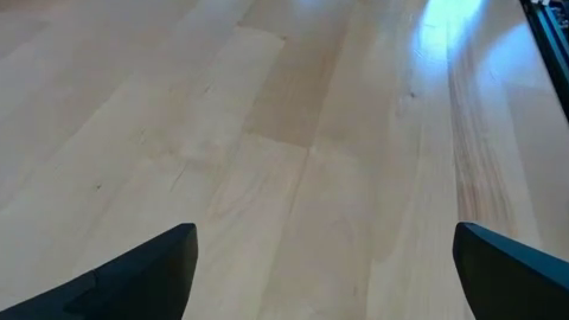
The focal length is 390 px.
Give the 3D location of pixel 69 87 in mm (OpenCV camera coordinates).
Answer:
(-148, -50, 264)

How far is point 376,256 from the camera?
0.198 meters

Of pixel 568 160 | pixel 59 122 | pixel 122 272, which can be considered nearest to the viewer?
pixel 122 272

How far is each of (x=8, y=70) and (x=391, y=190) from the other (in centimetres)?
27.3

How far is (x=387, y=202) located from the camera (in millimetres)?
224

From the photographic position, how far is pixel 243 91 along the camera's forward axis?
280 mm

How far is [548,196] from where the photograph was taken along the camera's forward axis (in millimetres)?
241

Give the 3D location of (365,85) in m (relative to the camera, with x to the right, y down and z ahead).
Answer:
(0.063, -0.058, 0.301)

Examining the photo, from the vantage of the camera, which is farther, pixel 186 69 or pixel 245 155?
pixel 186 69

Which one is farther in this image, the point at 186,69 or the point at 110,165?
the point at 186,69

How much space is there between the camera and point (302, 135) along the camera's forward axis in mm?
255

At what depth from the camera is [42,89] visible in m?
0.259

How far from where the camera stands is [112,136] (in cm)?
23.7

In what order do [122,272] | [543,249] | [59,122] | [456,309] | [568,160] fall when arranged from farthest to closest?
[568,160], [59,122], [543,249], [456,309], [122,272]

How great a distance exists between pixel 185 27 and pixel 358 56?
0.494ft

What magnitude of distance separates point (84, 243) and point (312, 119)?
0.159m

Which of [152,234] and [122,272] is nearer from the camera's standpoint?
[122,272]

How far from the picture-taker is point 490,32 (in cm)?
38.9

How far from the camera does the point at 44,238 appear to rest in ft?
0.607

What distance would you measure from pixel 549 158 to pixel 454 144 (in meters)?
0.068

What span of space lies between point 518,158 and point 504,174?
2.4cm

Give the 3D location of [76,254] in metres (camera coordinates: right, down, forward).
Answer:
(-0.100, 0.045, 0.181)

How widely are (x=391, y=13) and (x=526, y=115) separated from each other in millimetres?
169
